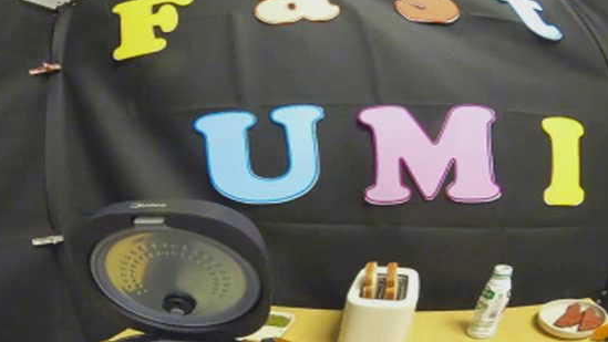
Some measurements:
Seen from the camera, the spot at pixel (75, 79) lies at a depth of 0.923 meters.
Judging by eye, the spot at pixel (49, 173) is 0.909 meters from the camera.
The spot at pixel (414, 90) has a depth from the camera of 0.831 meters.
The spot at pixel (93, 40) and the spot at pixel (261, 168) are 0.725 meters apart.
Measured from the camera, the spot at pixel (261, 168) is 0.880 meters away.
The distance from the camera to the spot at pixel (58, 199) is 0.916 meters.
The actual distance between the spot at pixel (75, 79) and the spot at pixel (58, 199) is close to 0.459 meters.
The distance from the camera to the spot at pixel (403, 157) is 0.842 meters.
